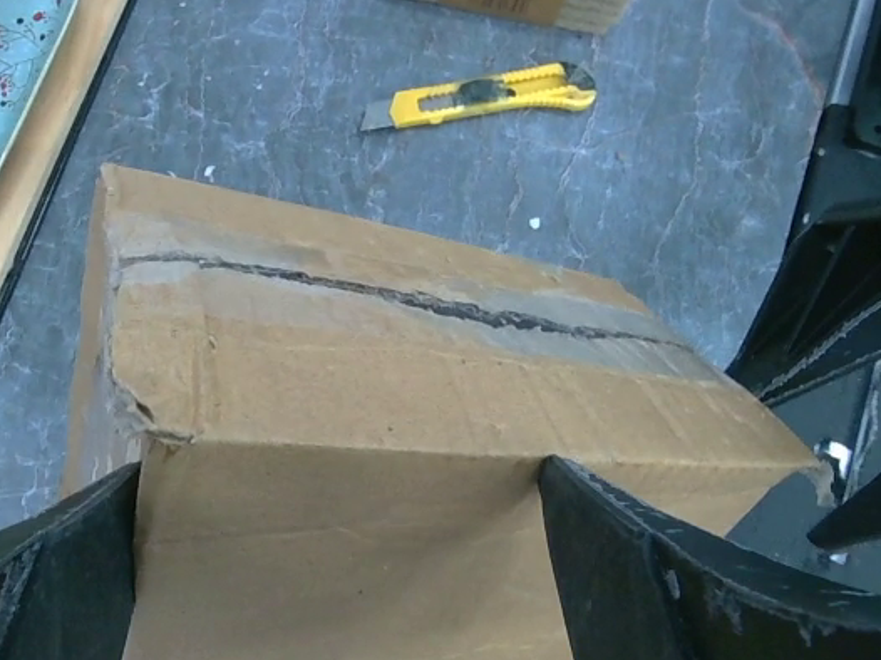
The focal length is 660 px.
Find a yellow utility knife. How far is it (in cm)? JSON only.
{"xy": [558, 86], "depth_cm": 40.7}
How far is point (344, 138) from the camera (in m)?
0.410
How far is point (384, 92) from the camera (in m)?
0.415
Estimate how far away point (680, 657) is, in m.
0.087
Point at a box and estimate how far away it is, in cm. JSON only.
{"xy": [342, 392], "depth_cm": 13.3}
